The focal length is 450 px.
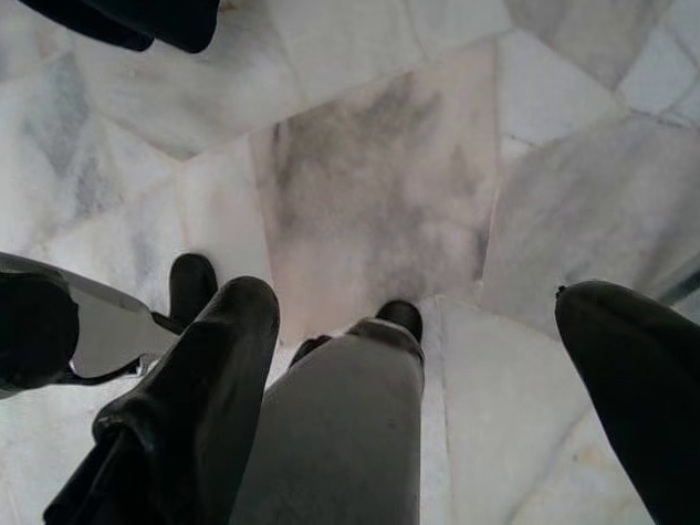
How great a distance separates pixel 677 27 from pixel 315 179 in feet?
1.708

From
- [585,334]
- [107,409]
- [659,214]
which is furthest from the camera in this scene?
[659,214]

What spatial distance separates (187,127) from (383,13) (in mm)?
328

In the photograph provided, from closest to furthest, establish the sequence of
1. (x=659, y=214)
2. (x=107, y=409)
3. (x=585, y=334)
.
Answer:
(x=107, y=409) → (x=585, y=334) → (x=659, y=214)

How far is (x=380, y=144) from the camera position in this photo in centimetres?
62.3

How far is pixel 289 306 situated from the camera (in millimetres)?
639

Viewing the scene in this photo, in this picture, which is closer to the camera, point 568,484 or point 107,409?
point 107,409

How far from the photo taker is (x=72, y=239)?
0.685 m

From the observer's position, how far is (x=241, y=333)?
0.255ft

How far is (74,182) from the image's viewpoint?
0.685 m

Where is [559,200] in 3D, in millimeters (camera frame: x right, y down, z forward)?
(278, -83, 593)

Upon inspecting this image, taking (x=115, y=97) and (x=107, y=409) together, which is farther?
(x=115, y=97)

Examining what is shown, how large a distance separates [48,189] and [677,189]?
90.4cm

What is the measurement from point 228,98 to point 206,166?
105 millimetres

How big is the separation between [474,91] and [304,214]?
0.291 metres

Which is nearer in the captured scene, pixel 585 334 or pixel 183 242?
pixel 585 334

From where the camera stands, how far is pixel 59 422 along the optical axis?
0.686m

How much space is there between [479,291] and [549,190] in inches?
6.43

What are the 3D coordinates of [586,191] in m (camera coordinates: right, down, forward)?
(0.314, -0.094, 0.589)

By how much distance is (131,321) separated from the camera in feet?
1.429

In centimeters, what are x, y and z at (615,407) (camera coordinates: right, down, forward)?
(4.8, 2.6, 8.0)

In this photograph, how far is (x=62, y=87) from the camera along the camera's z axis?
27.18 inches

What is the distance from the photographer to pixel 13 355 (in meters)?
0.293
